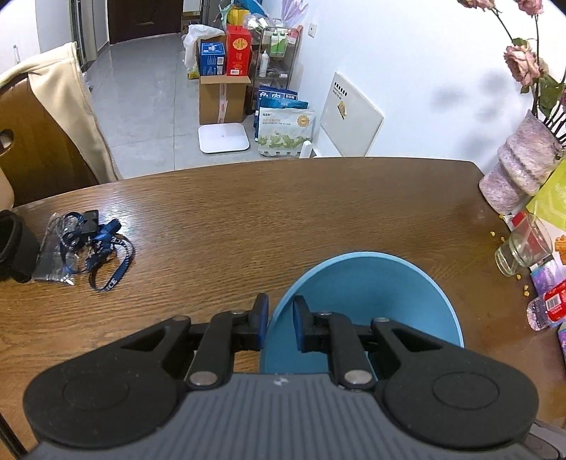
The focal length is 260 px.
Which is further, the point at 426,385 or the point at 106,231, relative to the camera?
the point at 106,231

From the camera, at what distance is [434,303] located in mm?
175

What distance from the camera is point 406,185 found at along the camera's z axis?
43.2 cm

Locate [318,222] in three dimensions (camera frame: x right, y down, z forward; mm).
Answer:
(48, -19, 346)

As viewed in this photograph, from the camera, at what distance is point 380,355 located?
0.082 metres

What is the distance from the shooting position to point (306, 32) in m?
1.277

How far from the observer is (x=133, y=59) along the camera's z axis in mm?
2307

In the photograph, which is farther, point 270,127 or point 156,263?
point 270,127

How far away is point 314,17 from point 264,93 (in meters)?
0.605

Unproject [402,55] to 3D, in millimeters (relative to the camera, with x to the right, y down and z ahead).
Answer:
(438, -659, 727)

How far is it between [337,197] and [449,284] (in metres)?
0.213

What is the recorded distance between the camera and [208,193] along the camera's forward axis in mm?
340

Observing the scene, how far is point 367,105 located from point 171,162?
1.102 metres

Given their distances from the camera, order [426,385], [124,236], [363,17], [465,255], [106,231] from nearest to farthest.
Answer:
[426,385] → [106,231] → [124,236] → [465,255] → [363,17]

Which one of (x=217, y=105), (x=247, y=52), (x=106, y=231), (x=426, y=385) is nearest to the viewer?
(x=426, y=385)

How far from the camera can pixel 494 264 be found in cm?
37.3

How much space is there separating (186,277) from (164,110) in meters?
1.923

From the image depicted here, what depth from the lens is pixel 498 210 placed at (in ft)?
1.513

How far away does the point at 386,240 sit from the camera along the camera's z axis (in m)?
0.351

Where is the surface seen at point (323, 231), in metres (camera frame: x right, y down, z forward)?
(0.053, -0.006, 0.339)

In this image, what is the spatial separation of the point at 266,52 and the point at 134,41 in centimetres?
313.0

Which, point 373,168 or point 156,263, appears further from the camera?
point 373,168

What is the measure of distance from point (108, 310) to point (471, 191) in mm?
688
